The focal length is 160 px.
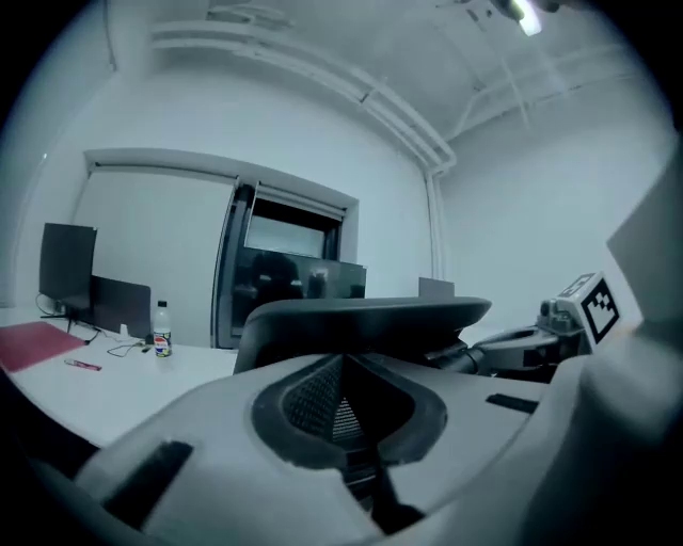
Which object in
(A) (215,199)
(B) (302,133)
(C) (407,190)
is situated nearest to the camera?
(A) (215,199)

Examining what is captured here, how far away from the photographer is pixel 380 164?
1487 millimetres

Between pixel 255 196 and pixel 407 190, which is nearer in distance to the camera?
pixel 255 196

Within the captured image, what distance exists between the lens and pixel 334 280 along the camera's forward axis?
80.7 centimetres

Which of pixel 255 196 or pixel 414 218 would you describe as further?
pixel 414 218

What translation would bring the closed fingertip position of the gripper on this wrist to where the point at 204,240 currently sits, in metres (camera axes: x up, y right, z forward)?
(0.255, -0.870, 0.709)

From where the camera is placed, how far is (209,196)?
838 millimetres

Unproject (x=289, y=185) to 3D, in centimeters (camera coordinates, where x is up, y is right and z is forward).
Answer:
(65.5, -39.0, 108.5)

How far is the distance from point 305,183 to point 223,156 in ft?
1.944

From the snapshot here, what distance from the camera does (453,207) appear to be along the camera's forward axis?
1922 millimetres

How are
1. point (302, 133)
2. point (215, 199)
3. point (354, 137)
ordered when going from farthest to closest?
point (354, 137) > point (302, 133) > point (215, 199)

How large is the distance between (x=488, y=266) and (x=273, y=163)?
2368 millimetres

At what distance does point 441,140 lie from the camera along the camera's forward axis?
1445 mm

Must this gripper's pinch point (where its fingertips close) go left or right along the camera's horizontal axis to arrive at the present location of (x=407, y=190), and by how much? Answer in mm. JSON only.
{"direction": "right", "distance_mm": 747}

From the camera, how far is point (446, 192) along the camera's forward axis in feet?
6.594

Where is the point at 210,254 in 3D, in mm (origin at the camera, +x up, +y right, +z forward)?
(114, -816, 837)

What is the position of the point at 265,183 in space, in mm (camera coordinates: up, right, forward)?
(665, -575, 1050)

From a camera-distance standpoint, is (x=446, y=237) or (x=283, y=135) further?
(x=446, y=237)

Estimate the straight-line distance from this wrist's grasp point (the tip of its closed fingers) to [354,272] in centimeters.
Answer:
75.8

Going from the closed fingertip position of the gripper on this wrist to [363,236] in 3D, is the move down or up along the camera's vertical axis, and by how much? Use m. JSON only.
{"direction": "up", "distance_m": 0.342}

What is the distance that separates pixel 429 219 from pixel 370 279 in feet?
4.426

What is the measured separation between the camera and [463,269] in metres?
1.757

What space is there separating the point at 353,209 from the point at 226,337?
1.256 metres

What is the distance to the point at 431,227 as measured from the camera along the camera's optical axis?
73.48 inches

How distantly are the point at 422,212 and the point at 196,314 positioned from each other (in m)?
2.347

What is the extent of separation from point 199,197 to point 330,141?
1140mm

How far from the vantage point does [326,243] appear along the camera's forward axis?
1504 millimetres
